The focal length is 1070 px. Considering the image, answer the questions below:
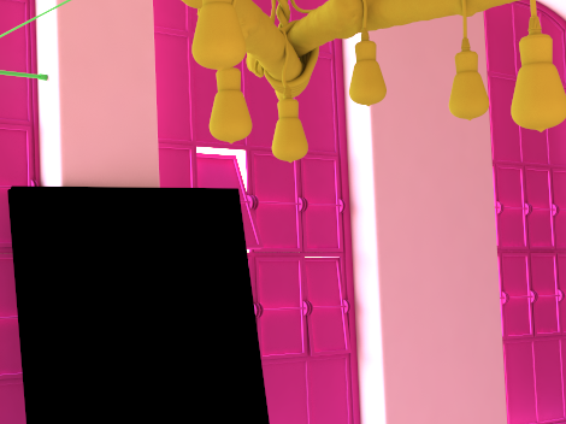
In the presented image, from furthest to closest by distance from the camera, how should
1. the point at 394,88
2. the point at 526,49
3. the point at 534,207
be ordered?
the point at 534,207 → the point at 394,88 → the point at 526,49

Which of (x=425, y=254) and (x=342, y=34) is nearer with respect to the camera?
(x=342, y=34)

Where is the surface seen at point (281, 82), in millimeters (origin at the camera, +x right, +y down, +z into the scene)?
(-7, -386, 3209)

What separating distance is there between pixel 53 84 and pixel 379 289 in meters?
2.28

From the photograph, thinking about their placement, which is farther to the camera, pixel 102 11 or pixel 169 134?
pixel 169 134

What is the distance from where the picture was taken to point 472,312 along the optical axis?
21.8ft

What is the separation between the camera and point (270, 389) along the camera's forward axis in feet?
19.0

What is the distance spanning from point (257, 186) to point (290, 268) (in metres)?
0.50

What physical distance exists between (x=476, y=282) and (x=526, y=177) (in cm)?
114

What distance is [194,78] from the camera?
5.64 metres

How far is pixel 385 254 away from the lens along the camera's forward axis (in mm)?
6175

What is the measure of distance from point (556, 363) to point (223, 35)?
6086 mm

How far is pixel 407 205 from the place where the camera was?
6334mm

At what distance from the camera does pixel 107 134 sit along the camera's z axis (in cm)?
497

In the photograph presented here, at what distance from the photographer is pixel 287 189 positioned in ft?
19.7

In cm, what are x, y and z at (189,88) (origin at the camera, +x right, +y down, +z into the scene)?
(-49, -65, 561)

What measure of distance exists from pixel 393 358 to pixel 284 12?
10.8 feet

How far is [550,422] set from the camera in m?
7.43

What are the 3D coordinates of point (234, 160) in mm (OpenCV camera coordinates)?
(-269, -281, 5866)

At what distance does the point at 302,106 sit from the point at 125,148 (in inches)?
56.6

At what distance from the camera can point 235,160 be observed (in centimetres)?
586

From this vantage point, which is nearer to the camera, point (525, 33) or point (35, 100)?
point (35, 100)

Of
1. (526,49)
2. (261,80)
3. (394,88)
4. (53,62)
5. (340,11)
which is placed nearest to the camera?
(526,49)
